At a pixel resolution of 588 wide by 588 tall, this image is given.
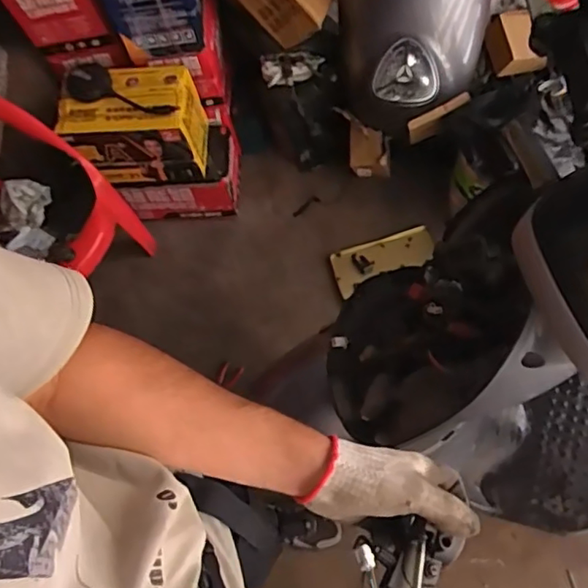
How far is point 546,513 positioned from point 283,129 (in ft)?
4.142

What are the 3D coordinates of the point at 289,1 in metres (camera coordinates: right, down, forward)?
(-0.006, -0.700, 1.458)

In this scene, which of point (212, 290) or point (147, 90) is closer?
point (147, 90)

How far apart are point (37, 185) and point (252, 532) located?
117.6cm

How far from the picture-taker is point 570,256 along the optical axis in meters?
0.526

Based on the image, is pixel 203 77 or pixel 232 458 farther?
pixel 203 77

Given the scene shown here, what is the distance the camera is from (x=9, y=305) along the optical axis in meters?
0.312

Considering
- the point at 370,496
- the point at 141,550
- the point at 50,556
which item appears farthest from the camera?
the point at 370,496

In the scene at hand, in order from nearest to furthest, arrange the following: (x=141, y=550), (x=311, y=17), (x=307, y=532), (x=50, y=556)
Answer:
(x=50, y=556) < (x=141, y=550) < (x=307, y=532) < (x=311, y=17)

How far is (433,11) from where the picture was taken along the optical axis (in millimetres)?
1678

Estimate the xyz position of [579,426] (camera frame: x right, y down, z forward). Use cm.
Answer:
(59.5, 27.8, 112.3)

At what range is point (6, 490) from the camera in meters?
0.224

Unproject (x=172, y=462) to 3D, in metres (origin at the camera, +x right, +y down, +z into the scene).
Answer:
(-0.092, 0.129, 0.426)

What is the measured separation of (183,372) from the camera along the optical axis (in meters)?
0.433

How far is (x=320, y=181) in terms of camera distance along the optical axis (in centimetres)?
181.5

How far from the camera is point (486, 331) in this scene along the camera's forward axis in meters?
0.642

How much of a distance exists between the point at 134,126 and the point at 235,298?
54.5 cm

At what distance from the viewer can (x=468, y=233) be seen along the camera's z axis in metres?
0.770

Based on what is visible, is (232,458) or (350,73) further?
(350,73)

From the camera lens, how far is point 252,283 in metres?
1.711

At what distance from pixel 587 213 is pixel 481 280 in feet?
0.736

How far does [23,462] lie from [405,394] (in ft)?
1.803

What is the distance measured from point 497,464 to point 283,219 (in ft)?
3.244
